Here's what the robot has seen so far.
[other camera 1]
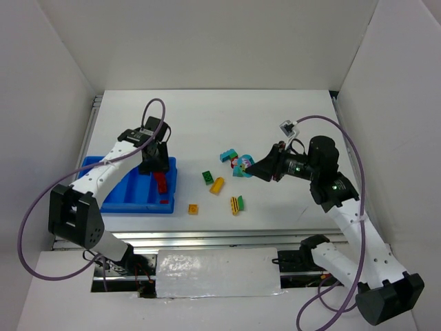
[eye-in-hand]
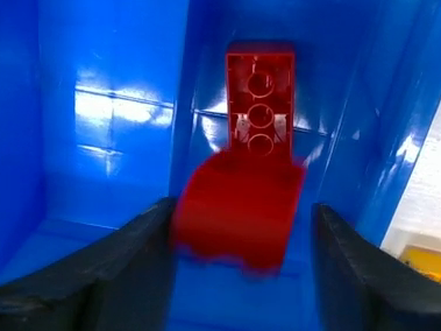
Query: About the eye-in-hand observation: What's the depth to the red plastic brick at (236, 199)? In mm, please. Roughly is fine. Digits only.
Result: 139
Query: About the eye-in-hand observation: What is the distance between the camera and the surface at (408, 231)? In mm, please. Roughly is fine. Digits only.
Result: 274
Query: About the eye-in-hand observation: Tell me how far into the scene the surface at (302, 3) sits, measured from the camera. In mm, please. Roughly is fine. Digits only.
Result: 214
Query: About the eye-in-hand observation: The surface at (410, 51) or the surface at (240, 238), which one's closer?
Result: surface at (240, 238)
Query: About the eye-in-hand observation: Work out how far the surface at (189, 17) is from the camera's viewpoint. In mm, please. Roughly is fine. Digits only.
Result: 171
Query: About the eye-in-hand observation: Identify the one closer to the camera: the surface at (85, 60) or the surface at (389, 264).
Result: surface at (389, 264)
